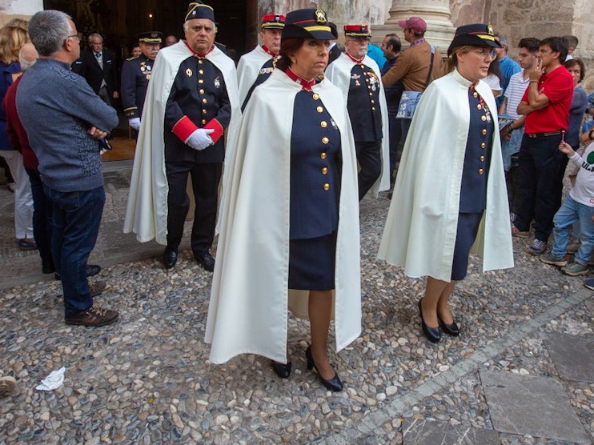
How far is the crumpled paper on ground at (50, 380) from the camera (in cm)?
255.3
